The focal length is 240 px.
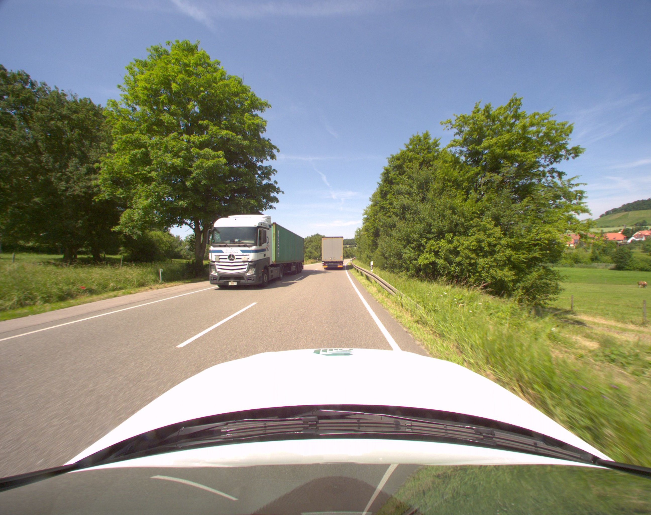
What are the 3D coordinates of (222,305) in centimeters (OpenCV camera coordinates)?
(-352, 160, 797)

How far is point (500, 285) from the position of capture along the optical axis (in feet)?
35.8

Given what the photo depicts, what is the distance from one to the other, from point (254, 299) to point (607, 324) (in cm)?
1730

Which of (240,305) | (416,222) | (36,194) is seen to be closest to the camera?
(240,305)

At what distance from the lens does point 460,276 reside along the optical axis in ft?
37.0

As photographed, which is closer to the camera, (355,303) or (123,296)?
(355,303)

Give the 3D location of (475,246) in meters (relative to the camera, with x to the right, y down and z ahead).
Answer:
(6.33, -0.40, 10.60)

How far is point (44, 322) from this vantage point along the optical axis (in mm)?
6105

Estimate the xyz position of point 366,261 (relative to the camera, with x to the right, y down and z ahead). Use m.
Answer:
(6.61, 0.93, 43.99)

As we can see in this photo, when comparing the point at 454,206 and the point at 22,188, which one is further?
the point at 22,188

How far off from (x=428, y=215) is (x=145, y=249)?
4062 centimetres

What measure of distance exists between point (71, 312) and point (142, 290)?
6.16 meters

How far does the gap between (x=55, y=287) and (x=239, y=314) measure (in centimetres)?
1102

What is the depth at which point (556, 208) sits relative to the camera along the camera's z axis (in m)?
12.4

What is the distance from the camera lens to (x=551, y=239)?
10.7 metres

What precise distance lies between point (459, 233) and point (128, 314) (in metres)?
13.4

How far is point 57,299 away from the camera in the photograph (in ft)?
35.4

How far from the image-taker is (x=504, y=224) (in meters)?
11.3

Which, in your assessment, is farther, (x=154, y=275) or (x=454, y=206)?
(x=154, y=275)

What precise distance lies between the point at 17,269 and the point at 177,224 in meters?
10.2

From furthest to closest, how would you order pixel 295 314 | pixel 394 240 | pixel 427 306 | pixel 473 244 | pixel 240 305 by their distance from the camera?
pixel 394 240 > pixel 473 244 > pixel 240 305 > pixel 295 314 > pixel 427 306

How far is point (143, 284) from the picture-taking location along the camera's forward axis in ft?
52.7

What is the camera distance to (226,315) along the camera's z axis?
6.69 metres
